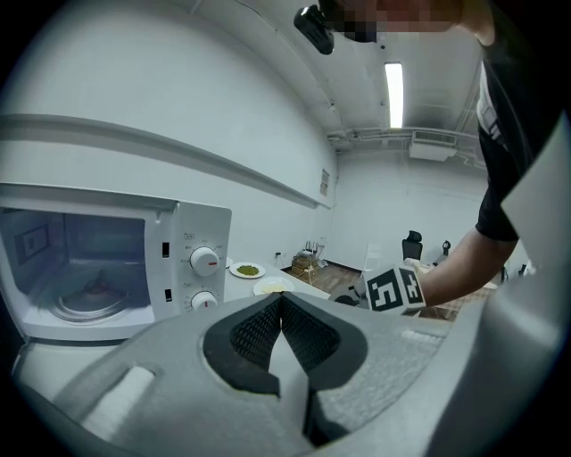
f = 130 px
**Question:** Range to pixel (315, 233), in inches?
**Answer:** I'd estimate 118.8 in.

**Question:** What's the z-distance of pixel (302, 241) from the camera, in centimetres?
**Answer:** About 274.0 cm.

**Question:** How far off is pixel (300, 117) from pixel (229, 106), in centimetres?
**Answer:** ~129.2 cm

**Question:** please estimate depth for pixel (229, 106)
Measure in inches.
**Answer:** The camera is 39.2 in from pixel (229, 106).

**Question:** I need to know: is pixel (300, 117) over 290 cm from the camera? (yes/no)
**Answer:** No

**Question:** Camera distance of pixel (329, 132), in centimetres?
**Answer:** Estimated at 246.9 cm.

